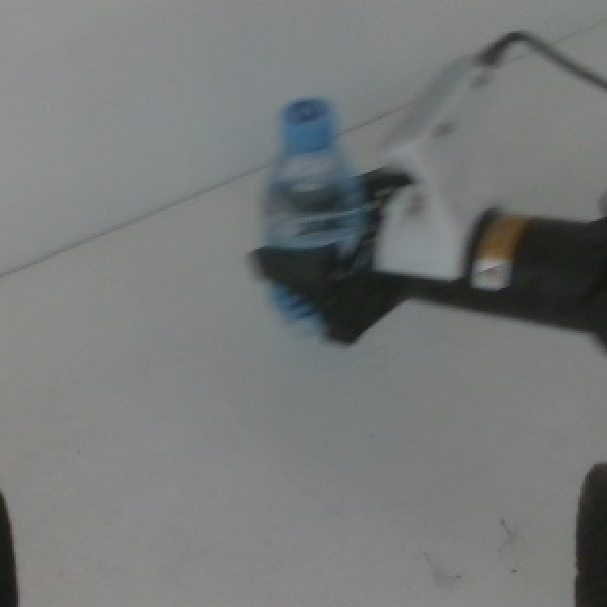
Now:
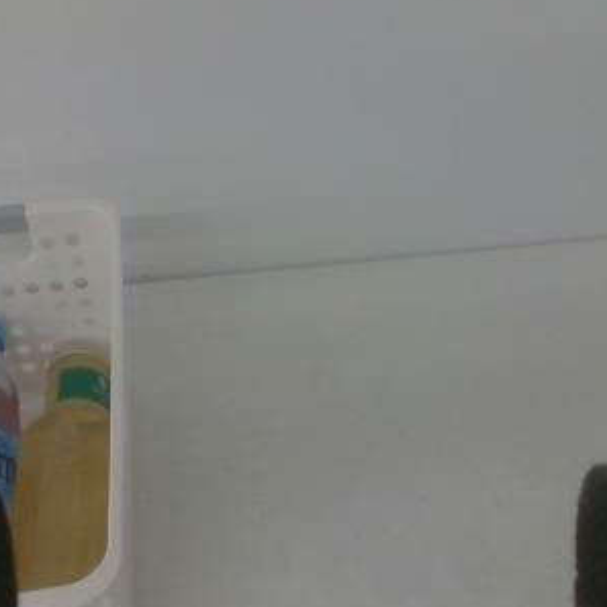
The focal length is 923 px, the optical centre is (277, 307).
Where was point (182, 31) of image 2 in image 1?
out of view
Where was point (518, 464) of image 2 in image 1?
[187, 446]
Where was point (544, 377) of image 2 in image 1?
[194, 349]
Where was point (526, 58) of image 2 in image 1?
[81, 55]
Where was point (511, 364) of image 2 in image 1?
[162, 347]
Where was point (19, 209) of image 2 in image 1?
out of view
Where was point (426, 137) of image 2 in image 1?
[12, 152]
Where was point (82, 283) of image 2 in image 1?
out of view
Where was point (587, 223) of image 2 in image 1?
[200, 181]
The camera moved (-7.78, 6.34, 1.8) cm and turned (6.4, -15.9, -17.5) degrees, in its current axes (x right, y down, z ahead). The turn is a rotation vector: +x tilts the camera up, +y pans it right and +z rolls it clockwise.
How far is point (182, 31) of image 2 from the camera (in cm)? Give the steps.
In image 1: out of view, so can't triangulate
Depth by eye ≈ 59.0 cm
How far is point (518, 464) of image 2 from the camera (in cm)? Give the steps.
In image 1: (187, 446)
Lens distortion: small
With the camera's turn undone = (187, 446) rotated by (-6.4, 15.9, 17.5) degrees = (387, 559)
Shift in x = 387 - 518 = -131 px
Pixels from centre = 387 - 277 = 110 px
Depth = (focal length · move right - pixels from centre · move ahead) / shift = (923 · (-7.78) - 110 · 1.8) / (-131) = (-7180.94 - 198) / (-131) = -7378.94 / (-131) = 56.3 cm
